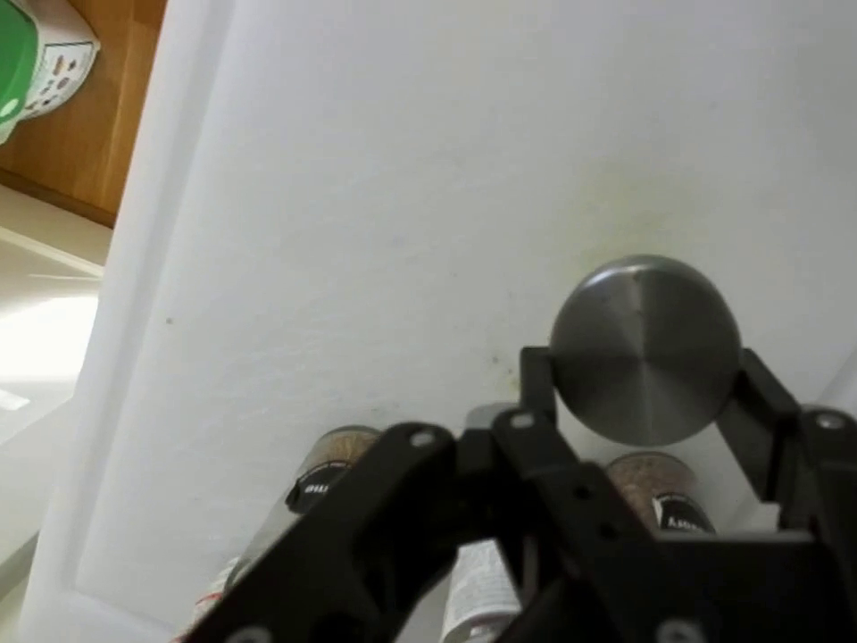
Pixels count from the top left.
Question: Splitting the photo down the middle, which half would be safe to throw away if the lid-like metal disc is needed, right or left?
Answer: Left.

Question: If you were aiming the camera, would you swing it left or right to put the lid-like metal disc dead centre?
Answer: Right.

